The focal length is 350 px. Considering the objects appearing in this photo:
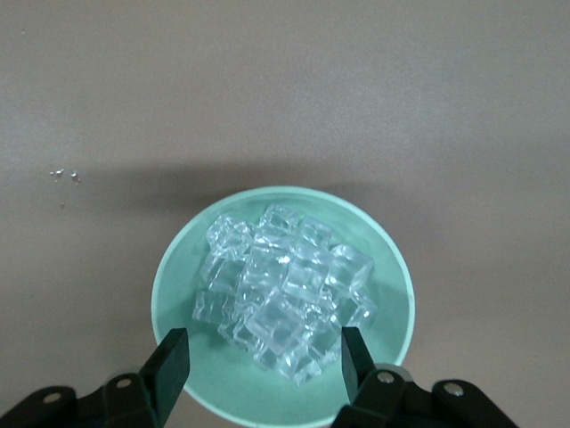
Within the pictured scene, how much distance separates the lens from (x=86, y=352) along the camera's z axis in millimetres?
240

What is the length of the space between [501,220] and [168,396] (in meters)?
0.215

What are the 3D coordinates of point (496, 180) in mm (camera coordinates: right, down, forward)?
(132, -22, 216)

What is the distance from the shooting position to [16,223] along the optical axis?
0.733ft

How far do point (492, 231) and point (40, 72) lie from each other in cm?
29.9

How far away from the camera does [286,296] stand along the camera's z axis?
0.672 ft

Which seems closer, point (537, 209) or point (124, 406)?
point (124, 406)

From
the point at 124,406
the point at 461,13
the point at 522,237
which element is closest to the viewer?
the point at 124,406

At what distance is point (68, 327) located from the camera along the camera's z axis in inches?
9.30

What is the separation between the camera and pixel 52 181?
0.716 feet

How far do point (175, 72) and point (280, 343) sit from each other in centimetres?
17.6

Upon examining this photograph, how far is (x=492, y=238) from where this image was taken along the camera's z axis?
223 millimetres

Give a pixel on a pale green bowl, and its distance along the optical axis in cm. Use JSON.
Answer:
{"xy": [178, 267], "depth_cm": 18.5}

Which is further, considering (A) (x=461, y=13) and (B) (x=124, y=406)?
(A) (x=461, y=13)

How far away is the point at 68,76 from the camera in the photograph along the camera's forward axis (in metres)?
0.207

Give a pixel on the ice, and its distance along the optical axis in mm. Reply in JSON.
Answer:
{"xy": [286, 284], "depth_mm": 203}

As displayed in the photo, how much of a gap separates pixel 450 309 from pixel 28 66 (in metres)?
0.309

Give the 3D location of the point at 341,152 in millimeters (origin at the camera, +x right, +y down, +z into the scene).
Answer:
(34, -39, 214)

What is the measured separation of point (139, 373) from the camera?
0.116 metres
